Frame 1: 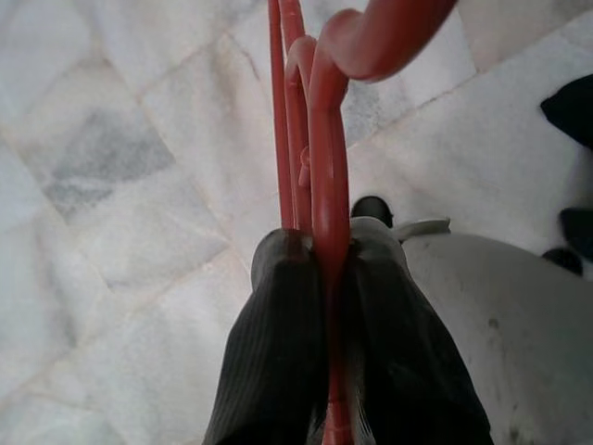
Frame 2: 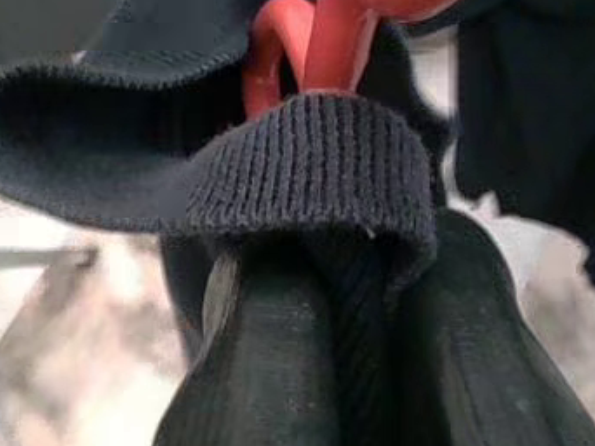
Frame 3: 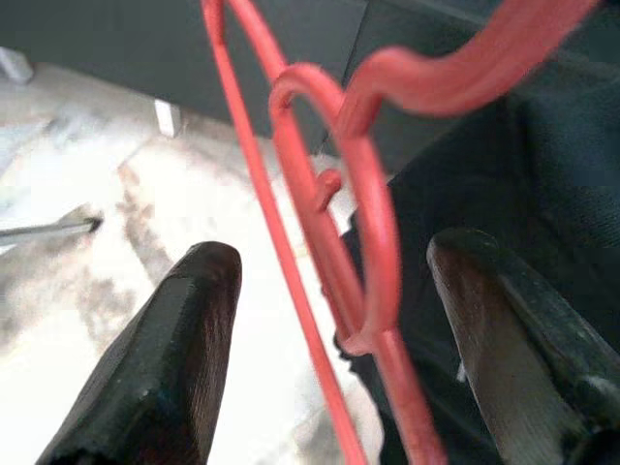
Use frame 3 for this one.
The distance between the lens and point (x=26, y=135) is 0.901 meters.
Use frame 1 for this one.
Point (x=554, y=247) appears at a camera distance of 0.589 meters.
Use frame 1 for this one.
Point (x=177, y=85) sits 0.642 meters from the camera.
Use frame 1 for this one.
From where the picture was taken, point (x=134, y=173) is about 0.665 meters away.
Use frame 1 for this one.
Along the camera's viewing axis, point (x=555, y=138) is 0.577 meters out.
